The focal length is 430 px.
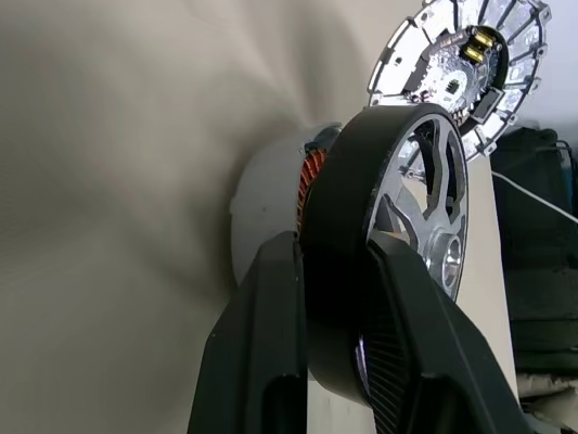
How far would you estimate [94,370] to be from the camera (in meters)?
0.095

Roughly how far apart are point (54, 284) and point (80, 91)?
46mm

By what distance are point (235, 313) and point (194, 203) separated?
2.73 inches

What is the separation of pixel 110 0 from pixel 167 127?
0.037m

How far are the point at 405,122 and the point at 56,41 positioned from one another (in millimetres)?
85

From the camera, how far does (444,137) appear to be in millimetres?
148

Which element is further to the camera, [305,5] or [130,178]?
[305,5]

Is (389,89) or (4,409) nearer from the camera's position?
(4,409)

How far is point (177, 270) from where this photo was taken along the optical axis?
0.399ft

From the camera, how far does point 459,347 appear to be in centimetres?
6.3

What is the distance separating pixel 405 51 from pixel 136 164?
106 millimetres

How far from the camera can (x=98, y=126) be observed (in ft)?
0.349

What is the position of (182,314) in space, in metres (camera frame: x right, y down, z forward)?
(-0.029, 0.027, 0.120)

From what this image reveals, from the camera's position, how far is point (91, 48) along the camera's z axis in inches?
4.29

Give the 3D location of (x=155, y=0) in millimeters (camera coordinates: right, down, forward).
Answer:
(-41, -66, 130)

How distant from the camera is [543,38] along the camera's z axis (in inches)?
7.10

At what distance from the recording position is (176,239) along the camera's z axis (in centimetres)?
12.3

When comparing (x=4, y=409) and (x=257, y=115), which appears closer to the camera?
(x=4, y=409)

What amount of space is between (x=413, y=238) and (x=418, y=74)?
0.073 metres

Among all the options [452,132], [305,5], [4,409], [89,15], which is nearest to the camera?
[4,409]

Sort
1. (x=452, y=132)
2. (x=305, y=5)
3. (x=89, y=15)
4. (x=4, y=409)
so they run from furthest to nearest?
(x=305, y=5) → (x=452, y=132) → (x=89, y=15) → (x=4, y=409)

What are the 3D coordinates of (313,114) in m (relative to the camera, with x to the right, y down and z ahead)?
(0.012, -0.050, 0.208)

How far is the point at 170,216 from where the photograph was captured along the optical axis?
12.4 cm
